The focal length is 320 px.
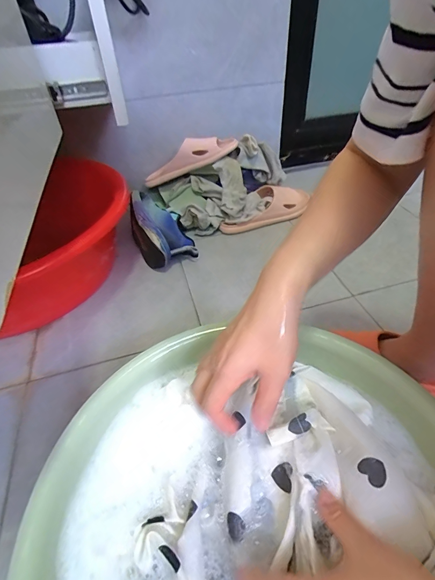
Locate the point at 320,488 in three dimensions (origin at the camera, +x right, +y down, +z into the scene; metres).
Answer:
(0.091, 0.176, 0.285)

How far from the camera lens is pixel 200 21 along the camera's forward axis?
2.459ft

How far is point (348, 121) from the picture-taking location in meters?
1.122

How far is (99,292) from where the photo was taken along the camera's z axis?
0.664 metres

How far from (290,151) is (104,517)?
3.545ft

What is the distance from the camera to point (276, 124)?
929 millimetres

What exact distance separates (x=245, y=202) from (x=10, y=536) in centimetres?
73.1

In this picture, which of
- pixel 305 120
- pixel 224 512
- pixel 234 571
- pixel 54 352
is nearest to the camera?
pixel 234 571

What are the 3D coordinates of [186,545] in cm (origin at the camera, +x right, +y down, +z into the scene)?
(-2.7, 21.9, 27.7)

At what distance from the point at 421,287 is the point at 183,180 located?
25.10 inches

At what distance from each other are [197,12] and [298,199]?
484 millimetres

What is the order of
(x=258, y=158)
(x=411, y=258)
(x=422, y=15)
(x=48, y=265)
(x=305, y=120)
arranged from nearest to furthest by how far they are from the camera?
(x=422, y=15)
(x=48, y=265)
(x=411, y=258)
(x=258, y=158)
(x=305, y=120)

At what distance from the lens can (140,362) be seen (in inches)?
14.84

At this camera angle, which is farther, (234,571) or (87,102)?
(87,102)

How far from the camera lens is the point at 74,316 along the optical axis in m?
0.628

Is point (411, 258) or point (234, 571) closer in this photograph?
point (234, 571)

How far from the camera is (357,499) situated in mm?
271

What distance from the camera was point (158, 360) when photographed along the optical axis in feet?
1.258

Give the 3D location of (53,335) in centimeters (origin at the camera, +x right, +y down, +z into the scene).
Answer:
(-30.2, 8.5, 59.6)

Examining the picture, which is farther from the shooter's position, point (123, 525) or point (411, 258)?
point (411, 258)

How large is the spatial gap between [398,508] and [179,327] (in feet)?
1.341

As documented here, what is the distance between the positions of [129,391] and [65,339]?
283 mm

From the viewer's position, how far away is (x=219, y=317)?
23.86 inches
